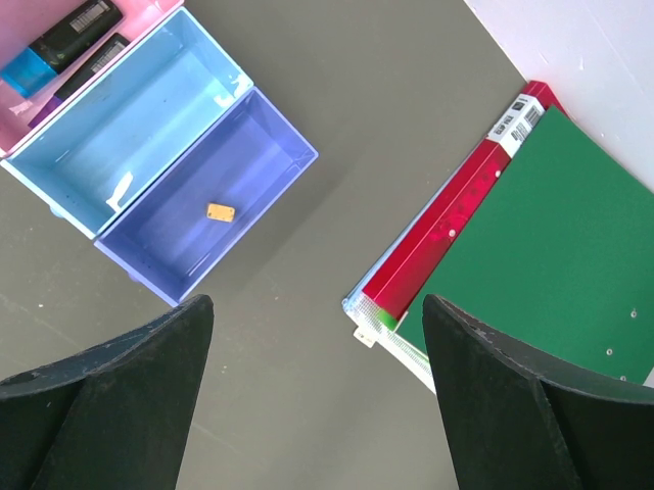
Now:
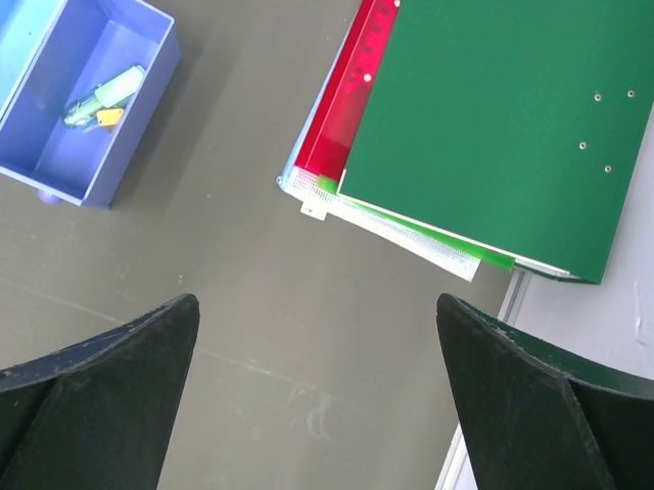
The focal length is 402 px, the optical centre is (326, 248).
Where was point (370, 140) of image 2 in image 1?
[437, 291]
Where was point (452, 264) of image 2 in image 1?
hidden
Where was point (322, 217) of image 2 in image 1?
[370, 345]
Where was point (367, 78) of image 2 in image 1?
[451, 233]
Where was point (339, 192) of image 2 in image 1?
[396, 331]
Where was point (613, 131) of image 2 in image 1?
[636, 346]
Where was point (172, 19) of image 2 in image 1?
[316, 154]
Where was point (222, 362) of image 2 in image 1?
[236, 456]
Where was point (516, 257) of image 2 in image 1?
hidden
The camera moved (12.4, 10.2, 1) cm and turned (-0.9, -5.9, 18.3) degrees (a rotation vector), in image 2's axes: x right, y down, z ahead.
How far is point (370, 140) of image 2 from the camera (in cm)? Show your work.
Match in image 1: (437, 291)
Lens distortion: small
Without the rotation = (437, 291) rotated by (0.9, 5.9, -18.3) degrees = (490, 241)
Parallax in x = 490 − 370 = 120 px
Pixels from centre = 490 − 326 = 164 px
Depth = (focal length × move right − pixels from centre × move ahead) / parallax = (402 × 12.4 − 164 × 1) / 120 = (4984.8 − 164) / 120 = 4820.8 / 120 = 40.2 cm
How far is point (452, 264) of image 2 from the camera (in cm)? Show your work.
Match in image 1: hidden, so can't triangulate
Estimated depth ≈ 44.4 cm
